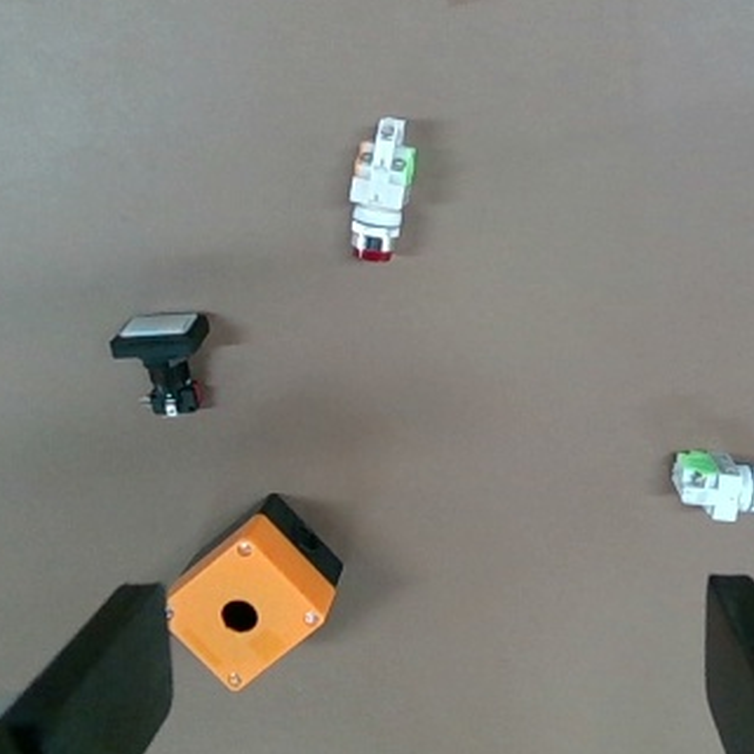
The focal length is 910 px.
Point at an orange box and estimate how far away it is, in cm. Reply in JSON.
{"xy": [254, 593], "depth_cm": 52.7}
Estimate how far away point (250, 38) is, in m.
0.532
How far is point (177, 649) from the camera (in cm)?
60.7
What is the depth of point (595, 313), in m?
0.561
